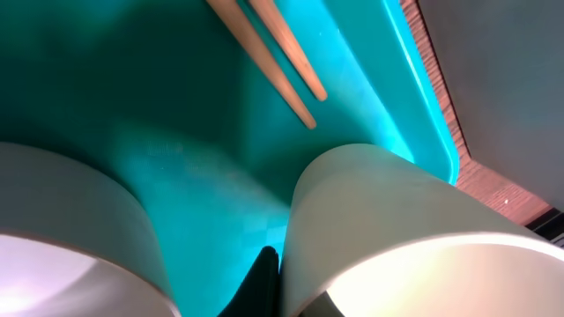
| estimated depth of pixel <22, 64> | 8 centimetres |
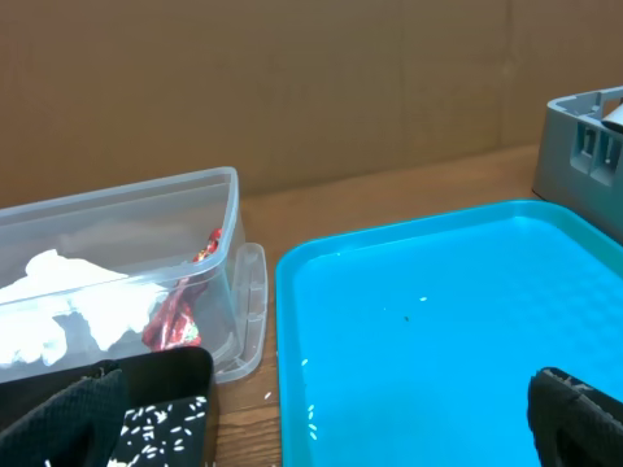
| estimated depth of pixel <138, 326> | 30 centimetres |
